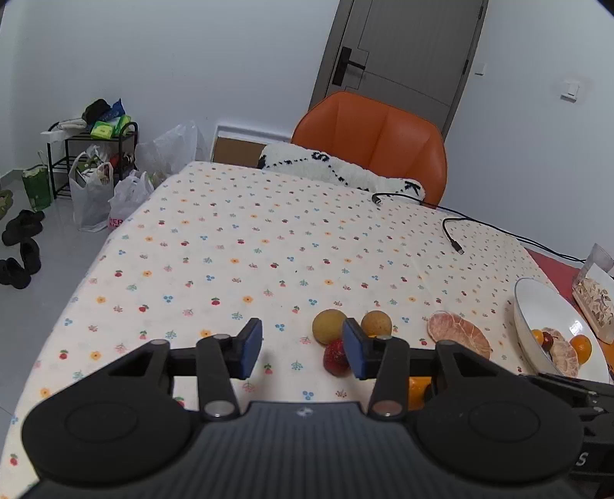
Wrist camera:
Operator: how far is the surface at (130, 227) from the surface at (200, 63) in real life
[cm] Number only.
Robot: 147.8
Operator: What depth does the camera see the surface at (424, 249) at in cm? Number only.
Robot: 37.1
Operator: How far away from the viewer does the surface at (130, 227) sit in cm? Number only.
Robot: 25.2
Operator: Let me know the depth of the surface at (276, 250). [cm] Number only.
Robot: 28.4
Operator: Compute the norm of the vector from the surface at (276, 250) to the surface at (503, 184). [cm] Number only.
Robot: 129.3
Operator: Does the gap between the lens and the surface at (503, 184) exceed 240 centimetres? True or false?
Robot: False
